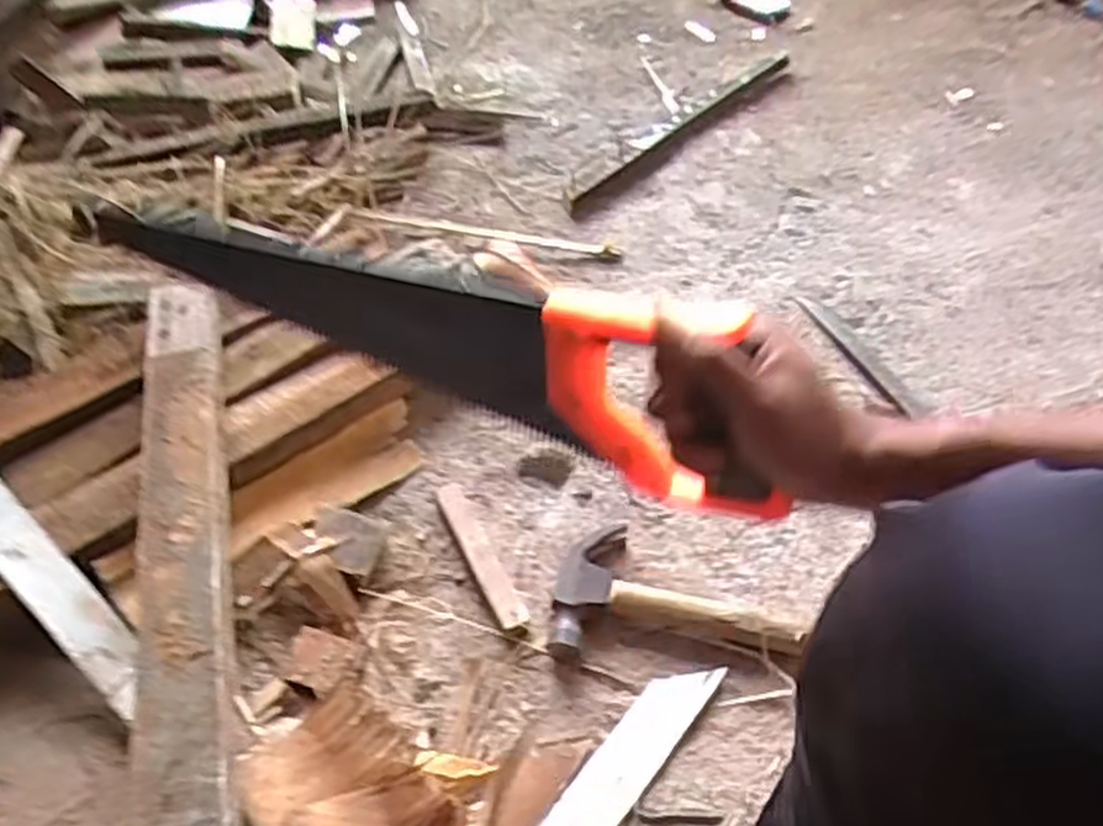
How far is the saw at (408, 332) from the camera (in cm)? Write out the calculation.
Edge pixels: (114, 206), (784, 517)
True size ≈ 39.2 cm
Size in the image = sqrt((784 - 114)^2 + (517 - 206)^2) = 739 px
Focal length ≈ 910 px
Distance = focal length * true size / size in the image = 910 * 39.2 / 739 = 48.3 cm
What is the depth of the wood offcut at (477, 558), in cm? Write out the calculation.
Edge pixels: (443, 485), (521, 632)
True size ≈ 15.2 cm
Size in the image = sqrt((521 - 443)^2 + (632 - 485)^2) = 166 px
Distance = focal length * true size / size in the image = 910 * 15.2 / 166 = 83.3 cm
